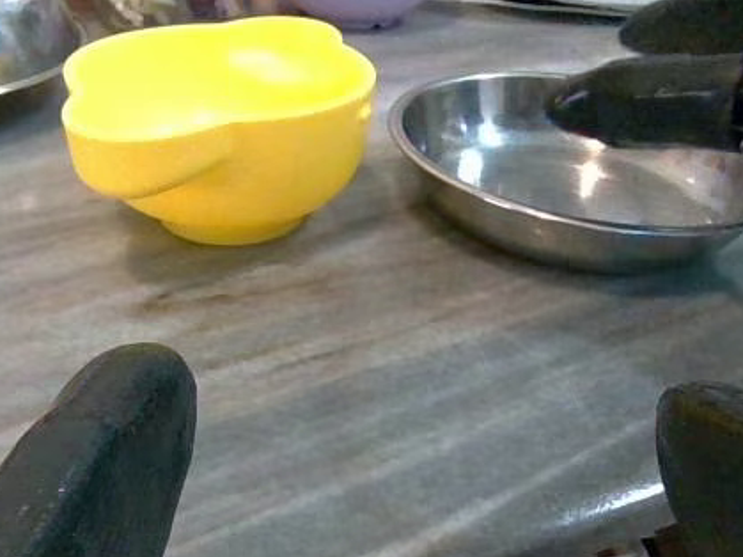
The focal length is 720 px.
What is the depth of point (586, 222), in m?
0.234
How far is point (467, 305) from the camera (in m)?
0.234
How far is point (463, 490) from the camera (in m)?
0.174
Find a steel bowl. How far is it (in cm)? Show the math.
Position in the image: (550, 196)
Opposite edges: (395, 104), (724, 243)
Span in the image = √((724 − 395)² + (243 − 104)²) = 357 px
Actual span ≈ 13.7 cm
Depth = focal length × actual span / span in the image = 720 × 13.7 / 357 = 27.6 cm
